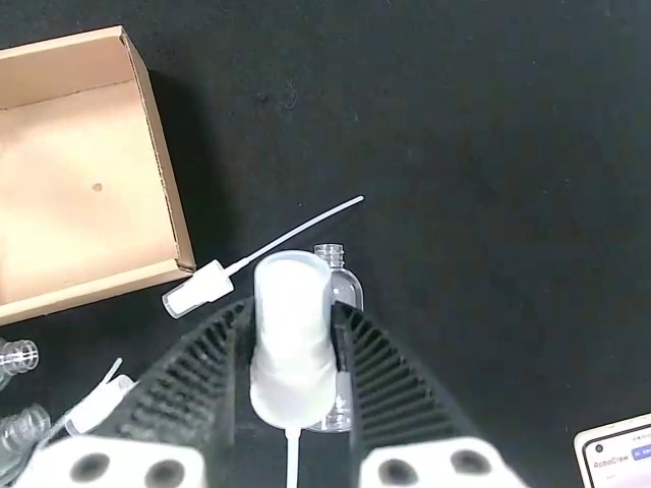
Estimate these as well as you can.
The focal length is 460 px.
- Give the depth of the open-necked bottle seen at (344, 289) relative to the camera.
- 0.276 meters
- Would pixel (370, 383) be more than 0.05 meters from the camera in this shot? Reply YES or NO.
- YES
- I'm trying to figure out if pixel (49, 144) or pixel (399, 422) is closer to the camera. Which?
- pixel (399, 422)
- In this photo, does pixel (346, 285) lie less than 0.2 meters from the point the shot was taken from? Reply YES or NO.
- NO
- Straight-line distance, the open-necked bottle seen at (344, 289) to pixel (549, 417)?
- 0.166 meters
